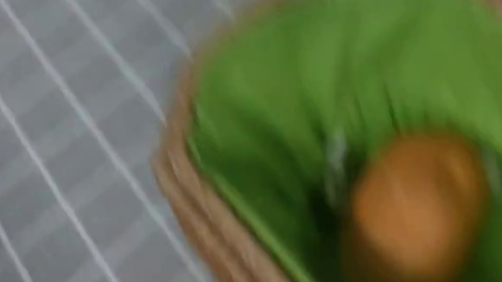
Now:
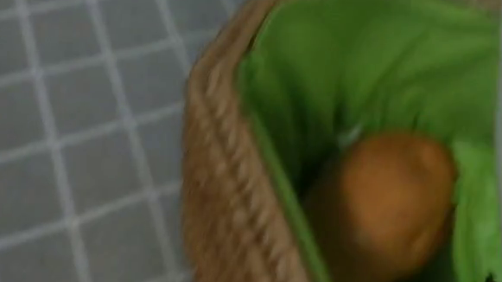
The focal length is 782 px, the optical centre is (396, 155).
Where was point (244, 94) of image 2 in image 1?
[203, 161]
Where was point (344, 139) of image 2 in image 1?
[333, 150]
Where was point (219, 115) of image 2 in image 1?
[187, 191]
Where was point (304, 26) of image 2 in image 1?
[239, 71]
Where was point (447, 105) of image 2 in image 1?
[412, 75]
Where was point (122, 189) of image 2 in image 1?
[171, 277]
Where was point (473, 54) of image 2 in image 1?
[409, 20]
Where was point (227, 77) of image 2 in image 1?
[180, 154]
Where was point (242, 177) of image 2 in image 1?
[224, 240]
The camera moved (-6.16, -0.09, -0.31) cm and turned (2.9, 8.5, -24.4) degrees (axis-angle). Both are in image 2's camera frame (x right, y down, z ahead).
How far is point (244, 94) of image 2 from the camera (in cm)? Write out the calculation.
In image 1: (203, 161)
Lens distortion: small
Corrected for the turn = (203, 161) rotated by (-2.9, -8.5, 24.4) degrees = (85, 91)
Parallax in x = 85 − 244 = -159 px
Pixels from centre = 85 − 396 = -311 px
Depth = (focal length × move right − pixels from centre × move ahead) ÷ parallax = (782 × (-6.16) − (-311) × (-0.31)) ÷ (-159) = (-4817.12 − 96.41) ÷ (-159) = -4913.53 ÷ (-159) = 30.9 cm
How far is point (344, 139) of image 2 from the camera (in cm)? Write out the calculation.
In image 1: (333, 150)
Lens distortion: small
Corrected for the turn = (333, 150) rotated by (-2.9, -8.5, 24.4) degrees = (217, 138)
Parallax in x = 217 − 344 = -127 px
Pixels from centre = 217 − 396 = -179 px
Depth = (focal length × move right − pixels from centre × move ahead) ÷ parallax = (782 × (-6.16) − (-179) × (-0.31)) ÷ (-127) = (-4817.12 − 55.49) ÷ (-127) = -4872.61 ÷ (-127) = 38.4 cm
